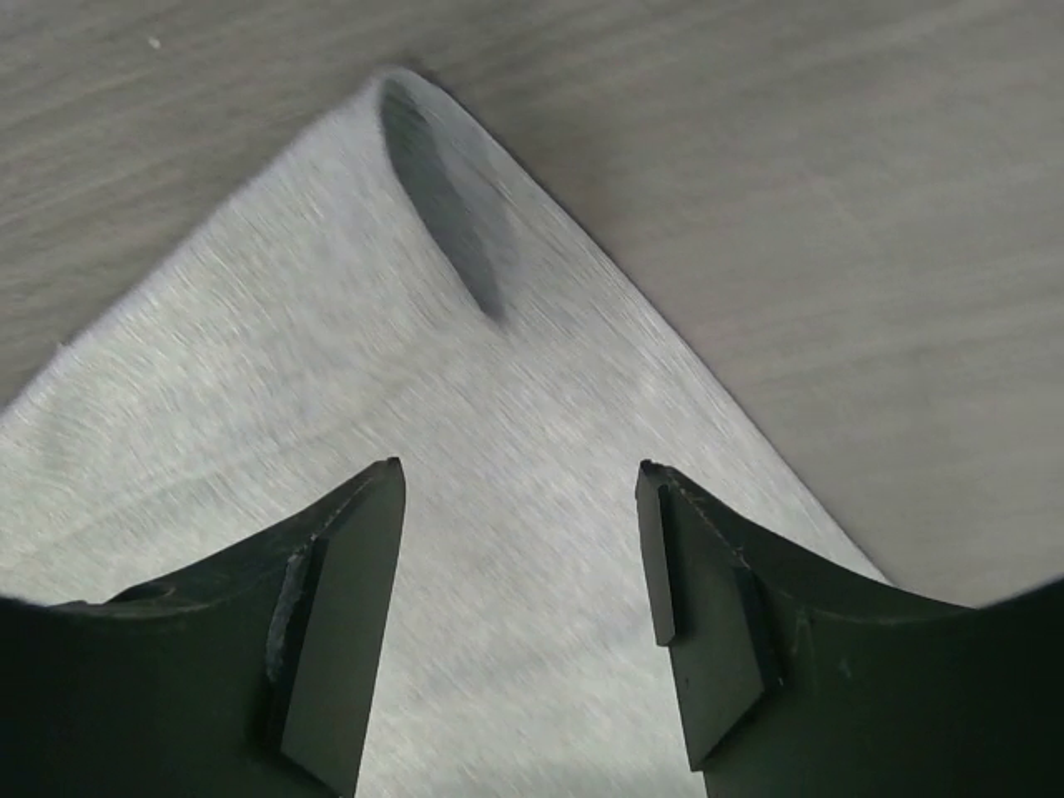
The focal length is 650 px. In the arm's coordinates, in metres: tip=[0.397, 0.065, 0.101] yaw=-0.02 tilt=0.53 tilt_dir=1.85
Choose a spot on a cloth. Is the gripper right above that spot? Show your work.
Cloth: pixel (389, 298)
Where the gripper would land: (568, 365)
Offset right in the picture ≈ -0.062 m
Offset up in the picture ≈ 0.021 m
Picture right, in the arm's axes = (cos(yaw), sin(yaw)) = (cos(-0.02), sin(-0.02)) = (1.000, -0.020)
Picture up, in the arm's axes = (-sin(yaw), cos(yaw)) = (0.020, 1.000)
Move = offset right × picture right + offset up × picture up = -0.062 × (1.000, -0.020) + 0.021 × (0.020, 1.000) = (-0.062, 0.022) m
Goal = tip + move = (0.397, 0.065) + (-0.062, 0.022) = (0.335, 0.087) m
Distance to move = √((-0.062)² + 0.022²) = 0.066 m
Lined up (within 0.02 m)? 0.066 ≥ 0.02, so no
